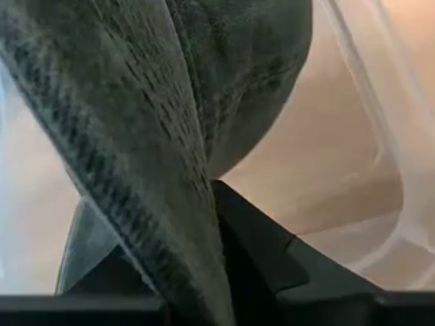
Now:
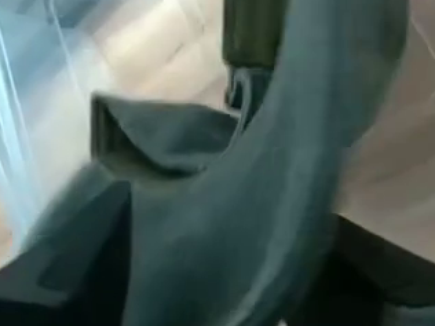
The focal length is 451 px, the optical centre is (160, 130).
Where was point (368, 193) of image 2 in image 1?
hidden
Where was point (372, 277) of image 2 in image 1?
on the gripper
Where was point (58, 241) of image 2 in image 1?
on the gripper
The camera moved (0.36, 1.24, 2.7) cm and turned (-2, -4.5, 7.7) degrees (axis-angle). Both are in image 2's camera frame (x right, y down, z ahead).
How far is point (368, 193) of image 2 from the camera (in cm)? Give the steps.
In image 1: hidden, so can't triangulate
Depth ~ 24.4 cm
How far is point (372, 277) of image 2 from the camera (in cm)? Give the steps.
In image 1: it moves with the camera, so can't triangulate
Depth ~ 6.3 cm
